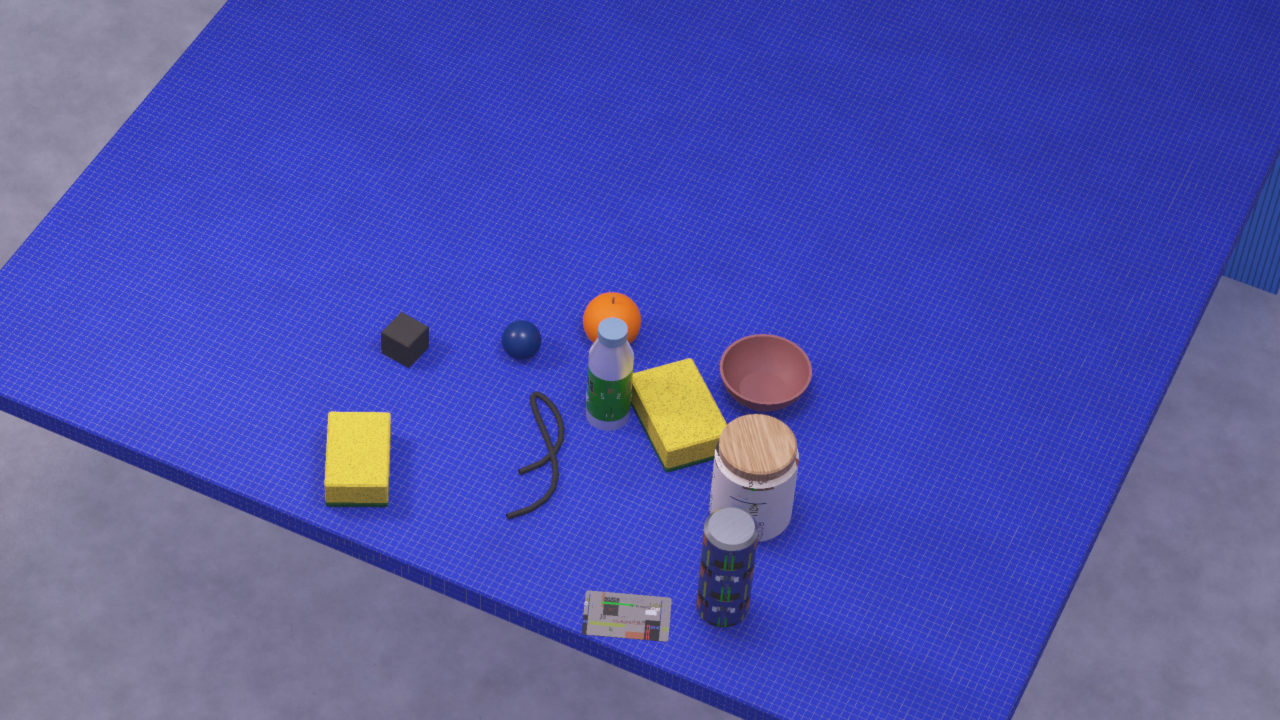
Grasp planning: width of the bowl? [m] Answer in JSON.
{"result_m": 0.1}
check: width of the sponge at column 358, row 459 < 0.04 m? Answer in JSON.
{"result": false}
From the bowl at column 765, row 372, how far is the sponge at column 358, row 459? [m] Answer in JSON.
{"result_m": 0.5}
